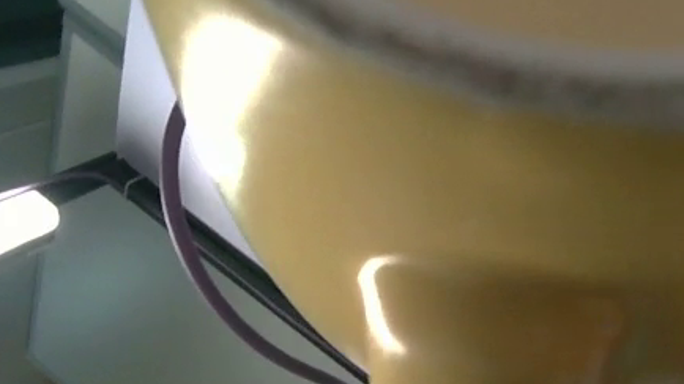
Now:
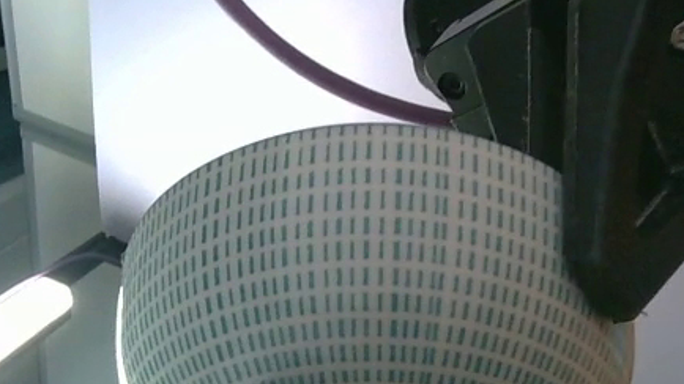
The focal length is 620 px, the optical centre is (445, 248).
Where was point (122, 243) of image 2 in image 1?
[132, 169]
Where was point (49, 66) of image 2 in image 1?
out of view
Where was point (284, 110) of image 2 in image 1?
hidden
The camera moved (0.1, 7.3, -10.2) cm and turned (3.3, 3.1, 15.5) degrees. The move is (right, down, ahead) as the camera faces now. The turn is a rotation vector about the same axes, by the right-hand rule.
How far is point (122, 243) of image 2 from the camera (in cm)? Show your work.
Same point in image 1: (132, 169)
Lens distortion: small
Without the rotation = (132, 169) rotated by (-3.3, -3.1, -15.5) degrees = (84, 296)
Parallax in y = 296 - 243 = 53 px
Pixels from centre = 296 - 248 = 48 px
Depth = (focal length * move down - pixels from centre * move ahead) / parallax = (620 * 7.3 - 48 * (-10.2)) / 53 = (4526 - (-489.6)) / 53 = 5015.6 / 53 = 94.6 cm
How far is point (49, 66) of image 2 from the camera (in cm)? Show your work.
Same point in image 1: out of view, so can't triangulate
Estimated depth ≈ 97.2 cm
